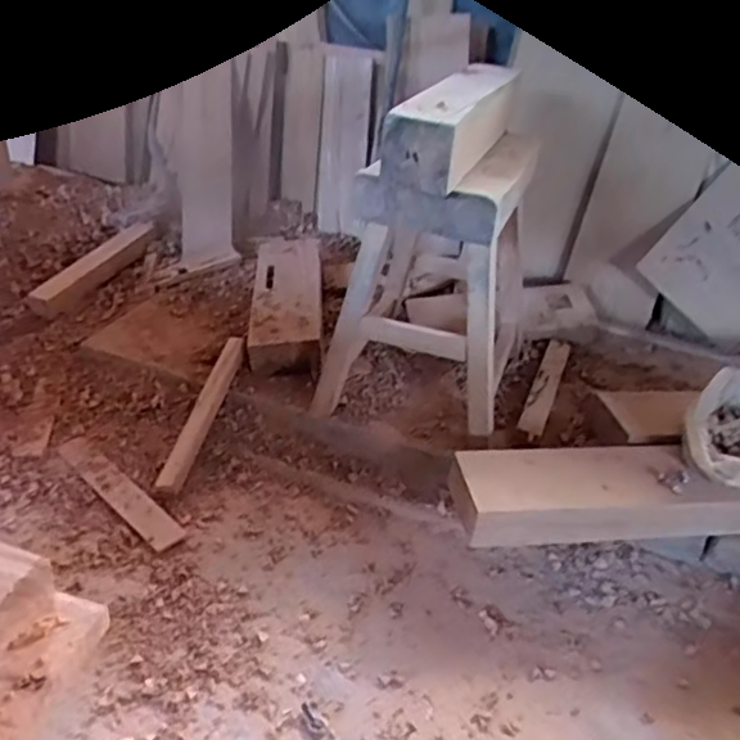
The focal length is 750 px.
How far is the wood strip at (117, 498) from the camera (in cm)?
134.0
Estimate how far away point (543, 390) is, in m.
1.478
